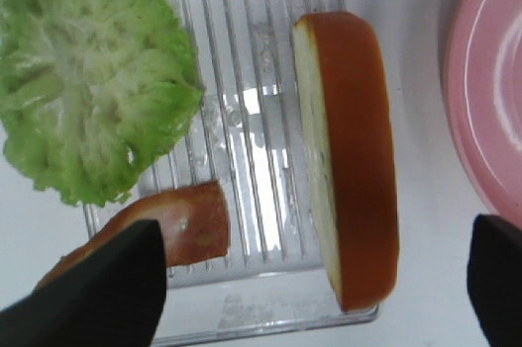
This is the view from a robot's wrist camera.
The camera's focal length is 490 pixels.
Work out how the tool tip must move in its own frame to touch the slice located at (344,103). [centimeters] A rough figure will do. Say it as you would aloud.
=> One centimetre right / three centimetres up / three centimetres forward
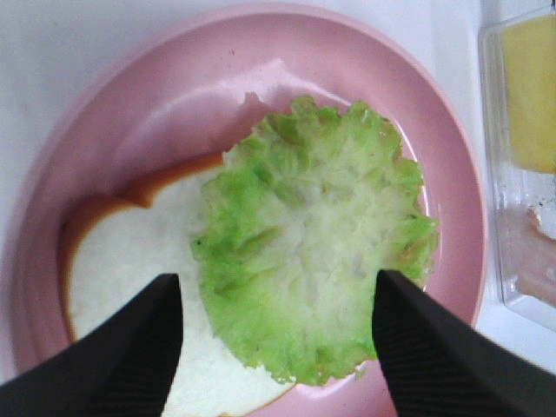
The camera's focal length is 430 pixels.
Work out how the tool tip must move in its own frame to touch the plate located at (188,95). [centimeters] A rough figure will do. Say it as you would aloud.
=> Three centimetres left / five centimetres up / six centimetres forward
